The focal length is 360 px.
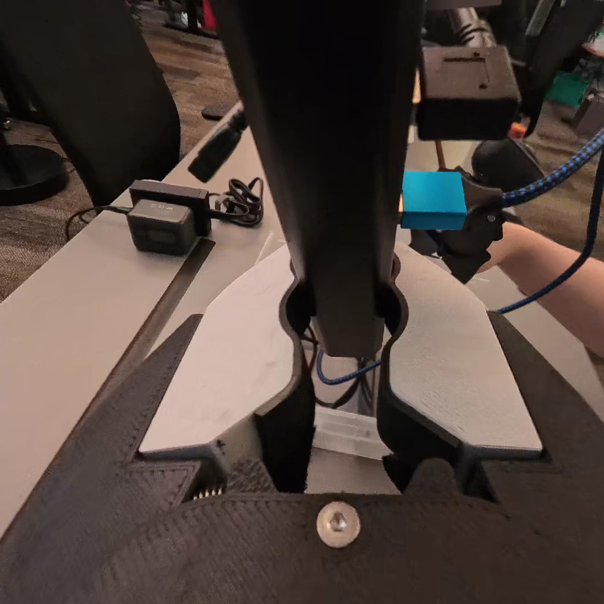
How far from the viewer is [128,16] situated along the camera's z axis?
84.0 cm

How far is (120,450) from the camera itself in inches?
2.77

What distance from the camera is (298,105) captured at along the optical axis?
0.175 feet

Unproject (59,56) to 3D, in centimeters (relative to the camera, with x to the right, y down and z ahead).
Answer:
(-40.5, -42.5, 64.7)

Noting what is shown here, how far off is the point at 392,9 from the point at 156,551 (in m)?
0.08

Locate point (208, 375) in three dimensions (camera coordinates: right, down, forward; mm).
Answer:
(-18, 15, 82)

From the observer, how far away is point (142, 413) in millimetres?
76

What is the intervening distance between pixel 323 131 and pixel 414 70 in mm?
16

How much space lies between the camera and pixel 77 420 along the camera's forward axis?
0.39 meters

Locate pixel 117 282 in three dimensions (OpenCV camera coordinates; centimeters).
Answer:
(-22.8, -3.1, 50.1)

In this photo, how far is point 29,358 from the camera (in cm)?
42.4

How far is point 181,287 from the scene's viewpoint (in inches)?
19.91

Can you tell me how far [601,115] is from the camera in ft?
10.02

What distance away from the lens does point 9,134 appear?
77.11 inches
